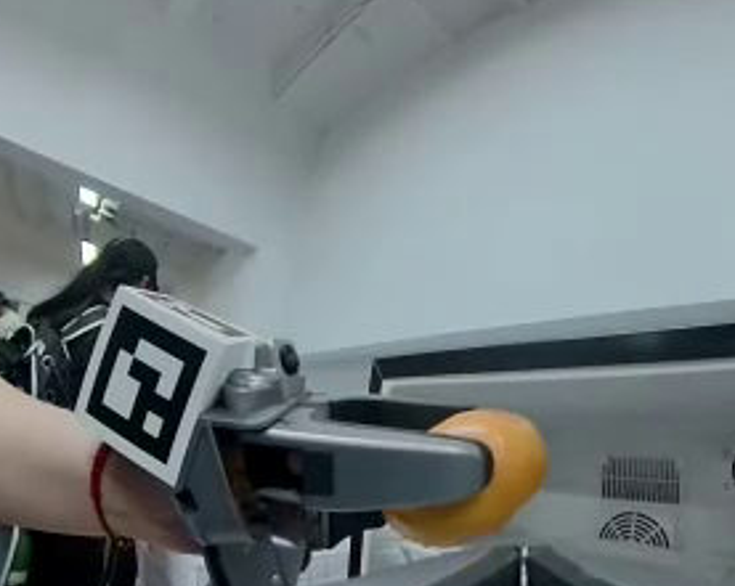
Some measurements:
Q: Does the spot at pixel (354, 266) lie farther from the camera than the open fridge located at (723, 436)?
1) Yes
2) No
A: 1) Yes
